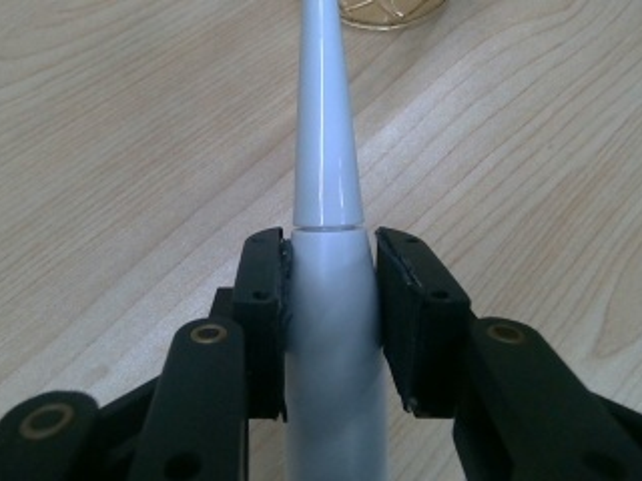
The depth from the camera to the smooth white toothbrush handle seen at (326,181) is 9 cm.
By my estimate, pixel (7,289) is 14 cm from the camera.
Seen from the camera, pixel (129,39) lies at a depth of 17 cm.
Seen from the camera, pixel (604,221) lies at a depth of 17 cm.
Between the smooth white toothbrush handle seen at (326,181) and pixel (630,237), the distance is 14 cm.
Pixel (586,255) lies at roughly 16 cm from the camera.
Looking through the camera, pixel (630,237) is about 17 cm away.
